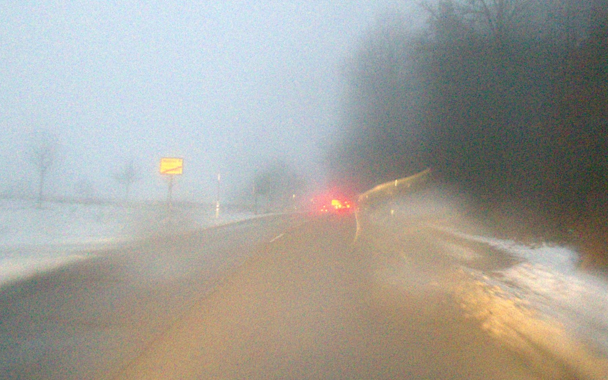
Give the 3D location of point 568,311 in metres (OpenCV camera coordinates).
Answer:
(3.17, 1.40, 7.68)

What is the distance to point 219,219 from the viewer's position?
33057mm

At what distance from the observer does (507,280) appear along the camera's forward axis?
10.4 meters

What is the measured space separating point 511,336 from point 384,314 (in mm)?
1682

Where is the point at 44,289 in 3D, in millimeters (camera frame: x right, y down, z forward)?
(-3857, 1412, 9683)

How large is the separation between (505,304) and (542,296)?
5.46 ft

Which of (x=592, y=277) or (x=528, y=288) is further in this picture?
(x=592, y=277)

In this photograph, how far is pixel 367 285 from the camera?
33.7 ft

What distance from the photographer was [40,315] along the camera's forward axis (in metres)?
7.68

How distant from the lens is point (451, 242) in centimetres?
1884

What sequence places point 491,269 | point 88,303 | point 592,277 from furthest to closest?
point 491,269 → point 592,277 → point 88,303

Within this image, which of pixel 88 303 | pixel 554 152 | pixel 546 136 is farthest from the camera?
pixel 546 136

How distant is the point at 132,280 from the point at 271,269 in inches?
105

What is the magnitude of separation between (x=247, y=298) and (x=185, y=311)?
1.08 meters

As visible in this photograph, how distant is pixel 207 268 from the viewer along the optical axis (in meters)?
12.2

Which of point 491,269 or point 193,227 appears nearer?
point 491,269

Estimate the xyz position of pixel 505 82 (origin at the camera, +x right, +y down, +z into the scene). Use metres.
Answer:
(9.52, -4.85, 30.23)

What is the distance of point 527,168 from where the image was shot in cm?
1918

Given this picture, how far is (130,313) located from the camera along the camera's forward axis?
782cm

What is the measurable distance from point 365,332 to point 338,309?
1.46 metres

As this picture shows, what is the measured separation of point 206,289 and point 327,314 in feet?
7.93

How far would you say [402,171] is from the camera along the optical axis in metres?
33.3

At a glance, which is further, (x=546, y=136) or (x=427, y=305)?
(x=546, y=136)
